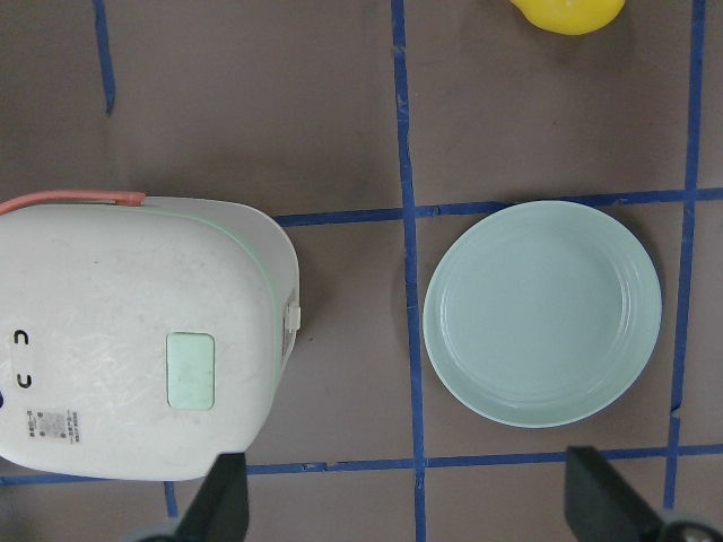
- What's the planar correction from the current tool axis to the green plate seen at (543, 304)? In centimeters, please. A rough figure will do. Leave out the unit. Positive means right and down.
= +14, +0
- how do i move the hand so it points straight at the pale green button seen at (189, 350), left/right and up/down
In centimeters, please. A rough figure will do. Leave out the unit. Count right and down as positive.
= -11, +0
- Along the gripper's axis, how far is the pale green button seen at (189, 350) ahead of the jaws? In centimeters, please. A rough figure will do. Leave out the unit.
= 13
